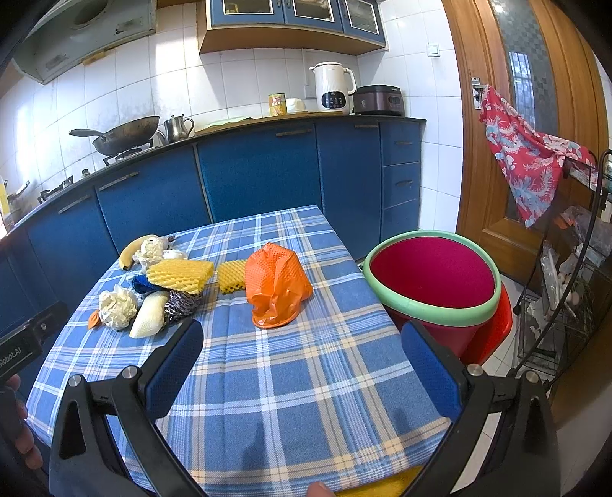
Prompt: Relative to the orange bag @ column 275, row 284, how far left/right, up/down and forward/back is the basin @ column 436, row 287, using the camera's directions?
Response: 32.1cm right, 4.0cm down, 19.3cm forward

Prompt: Is the orange bag @ column 275, row 284 less broad than 20cm?
Response: Yep

